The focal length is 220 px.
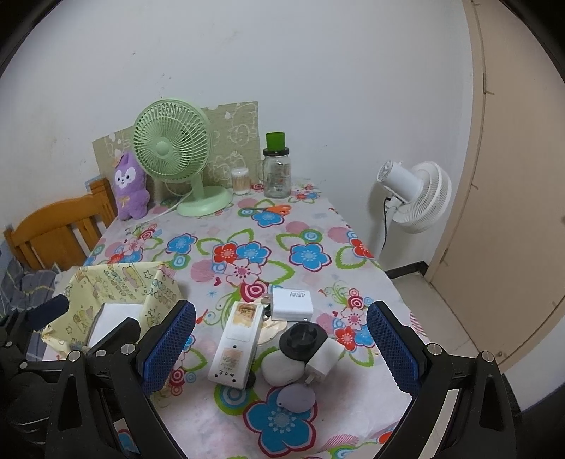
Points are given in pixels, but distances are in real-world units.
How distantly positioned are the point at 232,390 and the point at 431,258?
142.2 centimetres

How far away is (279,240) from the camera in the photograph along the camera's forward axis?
0.46m

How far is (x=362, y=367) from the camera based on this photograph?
0.23 metres

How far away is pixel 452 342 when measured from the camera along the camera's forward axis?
85.6cm

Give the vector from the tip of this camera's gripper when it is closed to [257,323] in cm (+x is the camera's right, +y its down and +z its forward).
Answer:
(-3.1, 6.9, 13.8)

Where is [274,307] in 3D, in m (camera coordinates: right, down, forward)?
(-0.009, 0.087, 0.280)

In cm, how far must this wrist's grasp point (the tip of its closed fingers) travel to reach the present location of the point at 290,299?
17.3

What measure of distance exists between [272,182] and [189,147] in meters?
0.26

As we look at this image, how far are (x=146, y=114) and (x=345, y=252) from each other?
53.6 centimetres

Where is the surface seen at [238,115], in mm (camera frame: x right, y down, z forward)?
(-129, -391, 584)

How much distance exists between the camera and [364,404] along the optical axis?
0.19 metres

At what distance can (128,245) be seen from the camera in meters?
0.47

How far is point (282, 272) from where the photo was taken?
383 mm

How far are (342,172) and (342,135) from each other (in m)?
0.14

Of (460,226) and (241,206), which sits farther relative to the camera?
(460,226)

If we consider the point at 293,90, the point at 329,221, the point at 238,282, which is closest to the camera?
the point at 238,282

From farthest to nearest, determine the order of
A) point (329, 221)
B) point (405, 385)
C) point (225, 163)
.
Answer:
point (225, 163) → point (329, 221) → point (405, 385)

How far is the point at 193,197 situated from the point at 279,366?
54.1 centimetres

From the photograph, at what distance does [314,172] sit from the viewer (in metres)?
0.75

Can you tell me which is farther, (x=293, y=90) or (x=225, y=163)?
(x=225, y=163)

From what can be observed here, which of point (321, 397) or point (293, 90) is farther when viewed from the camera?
point (293, 90)

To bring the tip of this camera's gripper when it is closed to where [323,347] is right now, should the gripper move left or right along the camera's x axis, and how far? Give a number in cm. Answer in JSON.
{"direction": "right", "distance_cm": 4.9}

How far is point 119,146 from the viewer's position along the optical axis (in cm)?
52.8

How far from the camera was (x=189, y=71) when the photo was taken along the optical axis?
45.8 cm

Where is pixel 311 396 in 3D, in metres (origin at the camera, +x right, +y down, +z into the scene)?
(0.036, 0.180, 0.205)

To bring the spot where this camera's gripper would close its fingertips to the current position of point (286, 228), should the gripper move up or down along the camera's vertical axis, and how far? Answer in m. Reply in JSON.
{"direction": "up", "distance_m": 0.068}

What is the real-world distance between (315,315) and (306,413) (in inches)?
5.79
